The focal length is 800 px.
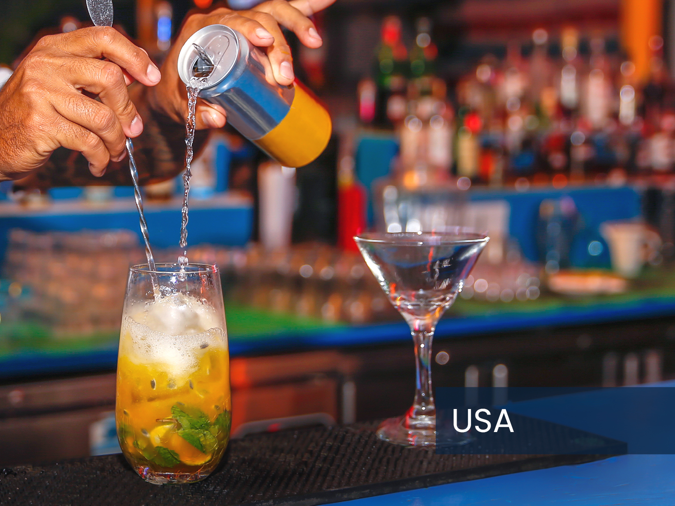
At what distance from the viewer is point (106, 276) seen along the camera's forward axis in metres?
2.14

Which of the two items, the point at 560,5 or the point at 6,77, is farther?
the point at 560,5

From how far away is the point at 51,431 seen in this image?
6.25 ft

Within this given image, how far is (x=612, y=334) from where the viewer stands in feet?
8.86

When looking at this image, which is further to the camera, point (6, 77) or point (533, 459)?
point (6, 77)

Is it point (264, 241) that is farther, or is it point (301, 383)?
point (264, 241)

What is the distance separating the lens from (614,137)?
3404mm

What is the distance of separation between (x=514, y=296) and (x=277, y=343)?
39.0 inches

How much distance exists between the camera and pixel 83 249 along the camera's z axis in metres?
2.18

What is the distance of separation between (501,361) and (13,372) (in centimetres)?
140

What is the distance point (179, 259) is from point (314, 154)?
31cm

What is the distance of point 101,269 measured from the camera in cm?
214

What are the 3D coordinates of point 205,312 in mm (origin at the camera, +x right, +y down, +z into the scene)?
(-129, 58, 784)

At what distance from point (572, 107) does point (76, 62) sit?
2870 mm

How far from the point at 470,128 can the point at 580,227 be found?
661 millimetres

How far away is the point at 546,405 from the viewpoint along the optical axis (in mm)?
1113

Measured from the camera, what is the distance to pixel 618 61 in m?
3.72

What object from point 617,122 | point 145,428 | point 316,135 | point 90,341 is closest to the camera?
point 145,428

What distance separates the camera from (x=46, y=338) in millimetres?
2053

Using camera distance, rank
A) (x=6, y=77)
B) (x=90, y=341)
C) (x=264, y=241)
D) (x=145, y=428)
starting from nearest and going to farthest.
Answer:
(x=145, y=428) → (x=6, y=77) → (x=90, y=341) → (x=264, y=241)

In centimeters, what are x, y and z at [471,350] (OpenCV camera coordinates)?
(41, 30, 243)

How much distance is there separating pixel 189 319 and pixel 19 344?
1377mm

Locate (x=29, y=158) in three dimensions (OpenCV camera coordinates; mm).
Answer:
(-358, -109, 935)
